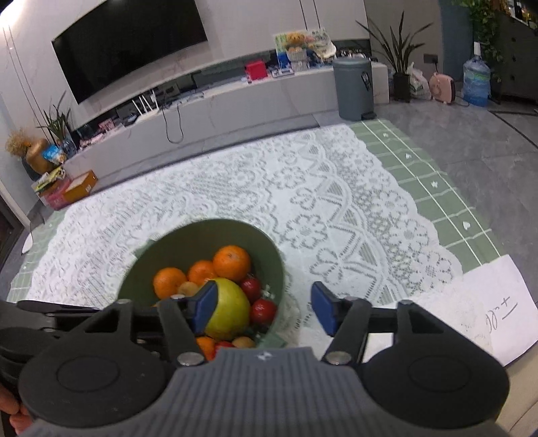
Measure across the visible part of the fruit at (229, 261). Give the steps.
Actual size ≈ 4.5 cm
Endpoints: (214, 257), (250, 268)
Apparent size = sqrt((250 - 214)^2 + (268 - 257)^2) = 38 px
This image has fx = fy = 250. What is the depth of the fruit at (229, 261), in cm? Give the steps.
Depth = focal length * actual size / apparent size = 250 * 4.5 / 38 = 29.6 cm
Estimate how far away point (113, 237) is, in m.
0.478
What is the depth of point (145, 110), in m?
1.705
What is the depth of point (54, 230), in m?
0.608
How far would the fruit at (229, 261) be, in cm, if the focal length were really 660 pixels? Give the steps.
Depth = focal length * actual size / apparent size = 660 * 4.5 / 38 = 78.2 cm
